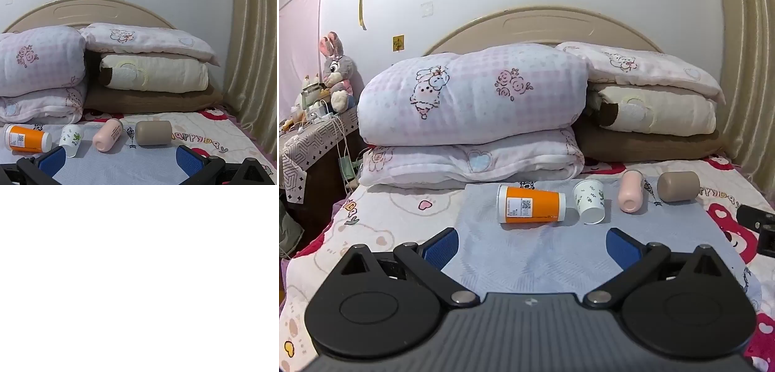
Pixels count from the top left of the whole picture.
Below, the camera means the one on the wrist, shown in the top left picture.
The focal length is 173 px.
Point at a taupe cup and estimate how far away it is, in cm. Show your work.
Location: (154, 133)
Opposite edges: (134, 134), (172, 132)
Size in the image = √((172 − 134)² + (134 − 132)²) = 38 px
True size ≈ 11.2 cm
Distance from the camera = focal length × true size ÷ size in the image = 173 × 11.2 ÷ 38 = 51.0 cm
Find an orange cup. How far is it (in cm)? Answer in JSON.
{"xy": [28, 139], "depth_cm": 42.3}
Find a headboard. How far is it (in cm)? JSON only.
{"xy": [86, 12], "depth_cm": 91.4}
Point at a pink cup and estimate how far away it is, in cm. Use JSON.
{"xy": [108, 135], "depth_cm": 48.2}
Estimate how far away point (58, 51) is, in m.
0.510
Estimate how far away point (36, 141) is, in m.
0.428
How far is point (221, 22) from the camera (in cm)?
102.8
